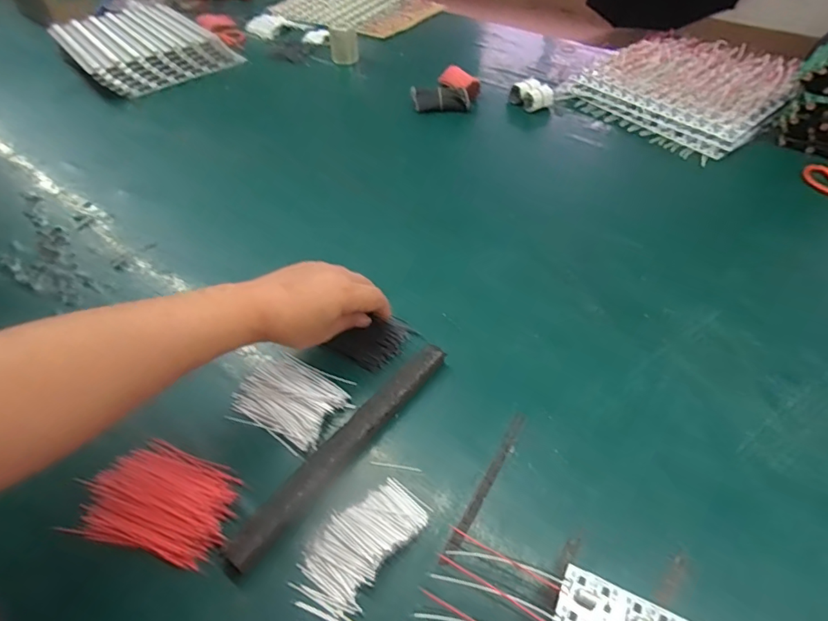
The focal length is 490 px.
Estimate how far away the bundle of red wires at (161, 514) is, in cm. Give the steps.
Edges: (82, 481), (222, 525)
Physical span ≈ 11.1 cm
Apparent span = √((222 - 82)² + (525 - 481)²) = 147 px
Distance from the camera = focal length × physical span / apparent span = 490 × 11.1 / 147 = 37.0 cm
